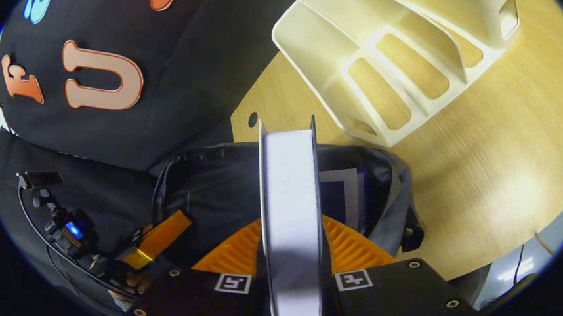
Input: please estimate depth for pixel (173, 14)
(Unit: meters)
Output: about 0.340 meters
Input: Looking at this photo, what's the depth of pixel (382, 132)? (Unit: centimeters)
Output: about 30.8 centimeters
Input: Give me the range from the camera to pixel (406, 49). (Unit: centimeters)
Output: about 26.4 centimeters
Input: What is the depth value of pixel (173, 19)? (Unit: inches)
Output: about 13.9 inches
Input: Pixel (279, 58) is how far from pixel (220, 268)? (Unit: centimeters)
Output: about 65.1 centimeters
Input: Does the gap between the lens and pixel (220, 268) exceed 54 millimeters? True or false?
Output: true
